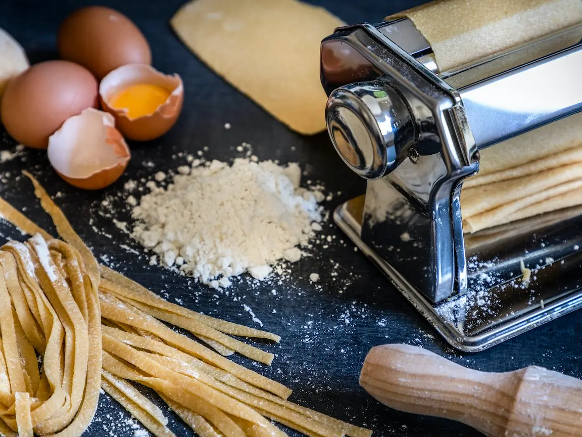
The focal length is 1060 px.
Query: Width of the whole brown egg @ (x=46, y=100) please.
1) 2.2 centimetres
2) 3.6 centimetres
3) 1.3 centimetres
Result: 2
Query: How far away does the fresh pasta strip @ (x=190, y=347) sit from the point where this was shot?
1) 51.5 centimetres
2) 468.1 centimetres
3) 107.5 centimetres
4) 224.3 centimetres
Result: 1
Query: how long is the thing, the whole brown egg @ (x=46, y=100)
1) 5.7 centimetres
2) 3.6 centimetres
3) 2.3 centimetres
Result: 1
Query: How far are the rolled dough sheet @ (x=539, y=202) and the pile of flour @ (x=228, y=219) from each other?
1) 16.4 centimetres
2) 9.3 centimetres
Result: 1
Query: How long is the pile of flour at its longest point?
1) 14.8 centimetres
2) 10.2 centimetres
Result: 2
